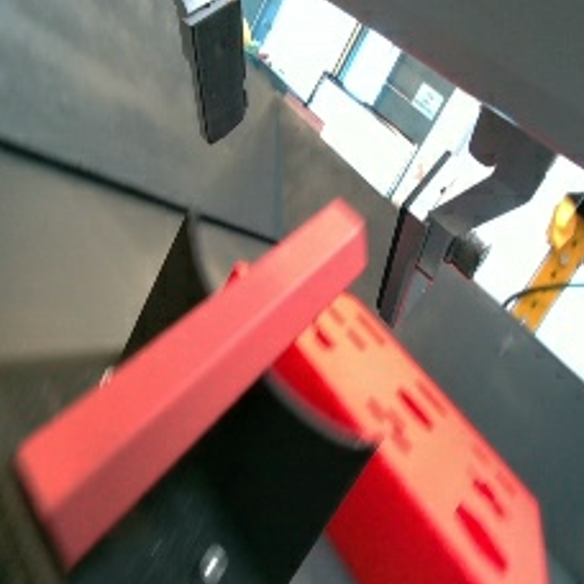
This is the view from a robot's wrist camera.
What depth would a depth sensor at the camera report for the surface at (x=516, y=431) in cm?
Answer:
50.5
Of the surface at (x=219, y=39) and the surface at (x=208, y=487), which has the smaller depth?
Answer:
surface at (x=219, y=39)
Which sits closer to the camera, the surface at (x=73, y=508) or the surface at (x=231, y=34), in this frame?
Answer:
surface at (x=73, y=508)
I'd like the distance from the camera to the surface at (x=144, y=452). (in cm)
Answer:
12.2
What depth does the camera see the surface at (x=172, y=167) at in cm?
Answer:
42.5
